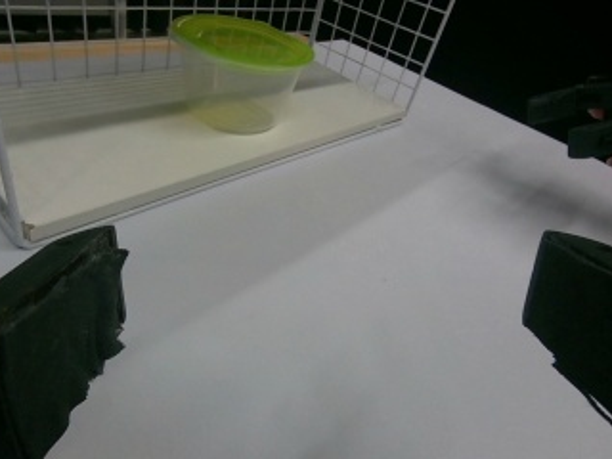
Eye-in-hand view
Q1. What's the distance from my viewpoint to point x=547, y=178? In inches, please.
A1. 17.9 inches

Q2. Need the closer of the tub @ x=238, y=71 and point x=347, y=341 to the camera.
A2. Point x=347, y=341

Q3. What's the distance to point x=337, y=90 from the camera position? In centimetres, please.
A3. 45.4 centimetres

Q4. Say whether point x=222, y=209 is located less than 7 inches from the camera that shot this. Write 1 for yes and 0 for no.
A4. 0

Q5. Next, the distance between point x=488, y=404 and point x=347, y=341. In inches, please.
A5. 2.9 inches

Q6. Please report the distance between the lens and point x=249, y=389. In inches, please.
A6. 7.0 inches

